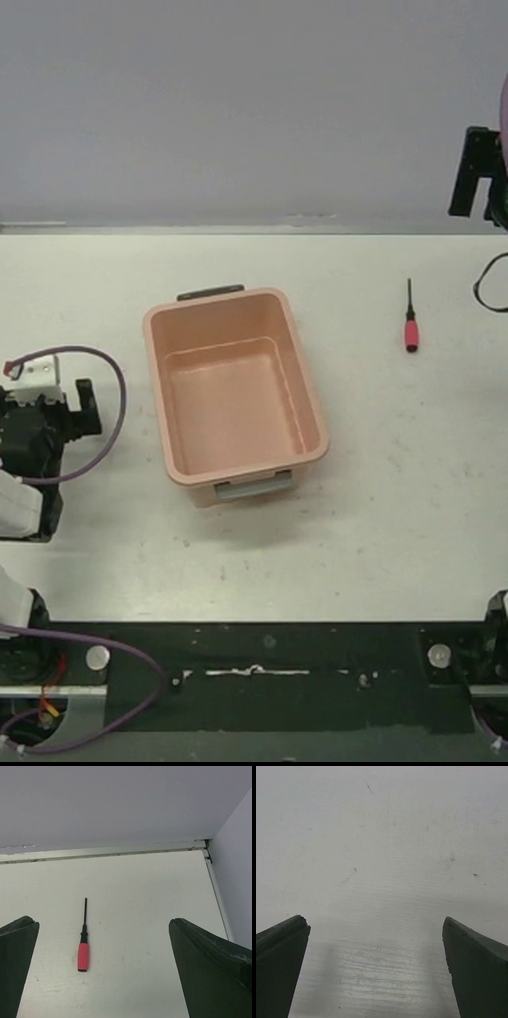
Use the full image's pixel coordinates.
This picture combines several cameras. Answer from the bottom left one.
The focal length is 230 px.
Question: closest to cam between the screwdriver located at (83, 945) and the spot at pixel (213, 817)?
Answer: the screwdriver located at (83, 945)

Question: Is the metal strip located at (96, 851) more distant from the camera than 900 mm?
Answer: no

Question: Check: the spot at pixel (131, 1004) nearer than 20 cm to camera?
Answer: no

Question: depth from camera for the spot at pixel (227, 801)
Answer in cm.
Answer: 49.4 cm

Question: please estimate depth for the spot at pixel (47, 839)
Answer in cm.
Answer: 53.5 cm

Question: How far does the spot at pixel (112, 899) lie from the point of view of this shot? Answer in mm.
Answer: 530 mm

